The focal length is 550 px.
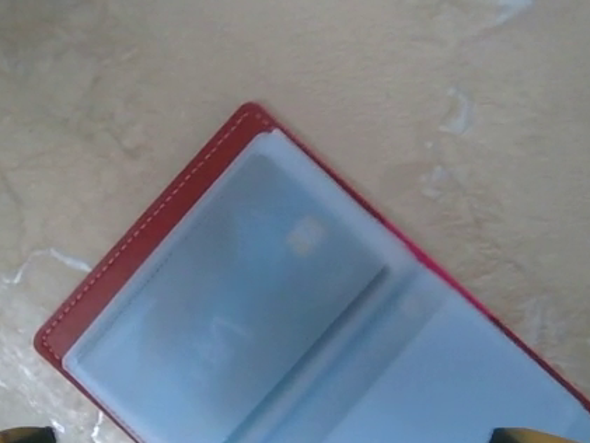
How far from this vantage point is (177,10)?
0.600 ft

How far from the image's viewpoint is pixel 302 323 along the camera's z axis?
6.57 inches

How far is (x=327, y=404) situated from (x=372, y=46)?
11.4 centimetres

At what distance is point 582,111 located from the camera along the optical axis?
181 mm

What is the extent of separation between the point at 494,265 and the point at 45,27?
0.542 ft

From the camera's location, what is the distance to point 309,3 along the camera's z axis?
0.183 meters

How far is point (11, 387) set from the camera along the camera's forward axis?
0.564 feet

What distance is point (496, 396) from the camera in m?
0.164

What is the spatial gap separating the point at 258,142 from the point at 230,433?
0.091m

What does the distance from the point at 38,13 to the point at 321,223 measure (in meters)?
0.117

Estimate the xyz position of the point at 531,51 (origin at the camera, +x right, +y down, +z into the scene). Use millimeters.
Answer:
(75, -54, 182)

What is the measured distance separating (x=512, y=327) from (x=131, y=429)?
0.123 metres

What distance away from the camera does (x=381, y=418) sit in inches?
6.49

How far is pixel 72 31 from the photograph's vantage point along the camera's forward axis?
0.182 m

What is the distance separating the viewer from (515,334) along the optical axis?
0.175m

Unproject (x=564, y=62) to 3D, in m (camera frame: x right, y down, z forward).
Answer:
(0.085, -0.050, 0.182)

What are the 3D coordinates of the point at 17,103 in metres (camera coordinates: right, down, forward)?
(-0.092, -0.039, 0.180)

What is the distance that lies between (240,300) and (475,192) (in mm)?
82
